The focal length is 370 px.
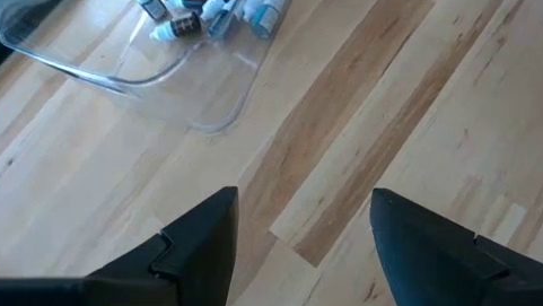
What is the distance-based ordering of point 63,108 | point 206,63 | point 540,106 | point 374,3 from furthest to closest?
point 63,108 → point 206,63 → point 374,3 → point 540,106

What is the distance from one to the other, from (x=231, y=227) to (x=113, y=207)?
0.254m

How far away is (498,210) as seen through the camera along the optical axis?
0.240 meters

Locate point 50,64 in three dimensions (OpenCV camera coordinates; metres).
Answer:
(-0.239, -0.095, 0.393)

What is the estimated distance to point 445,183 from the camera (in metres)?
0.254

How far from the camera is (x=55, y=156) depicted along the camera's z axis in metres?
0.348

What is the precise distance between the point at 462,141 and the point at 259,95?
0.163m

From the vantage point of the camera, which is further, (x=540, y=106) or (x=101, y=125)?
(x=101, y=125)

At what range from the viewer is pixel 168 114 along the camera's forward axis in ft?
1.089

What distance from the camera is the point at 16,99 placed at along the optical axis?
38.8cm

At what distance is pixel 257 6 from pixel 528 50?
0.725 ft

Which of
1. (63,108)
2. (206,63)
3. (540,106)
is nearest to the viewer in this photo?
(540,106)

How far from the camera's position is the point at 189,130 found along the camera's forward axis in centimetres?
32.1

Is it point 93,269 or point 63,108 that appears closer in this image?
point 93,269

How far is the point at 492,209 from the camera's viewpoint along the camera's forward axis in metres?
0.241

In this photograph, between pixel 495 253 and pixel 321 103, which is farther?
pixel 321 103

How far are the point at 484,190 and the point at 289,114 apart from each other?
15.3cm

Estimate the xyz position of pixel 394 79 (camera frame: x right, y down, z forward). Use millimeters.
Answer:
(98, -59, 288)

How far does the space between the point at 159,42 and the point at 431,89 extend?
0.259 metres

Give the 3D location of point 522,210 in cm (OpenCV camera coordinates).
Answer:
(16.5, 3.8, 23.6)

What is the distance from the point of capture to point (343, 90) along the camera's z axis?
29.6 centimetres

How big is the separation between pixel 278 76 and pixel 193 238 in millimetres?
259

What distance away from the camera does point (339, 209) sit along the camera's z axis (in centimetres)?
26.6
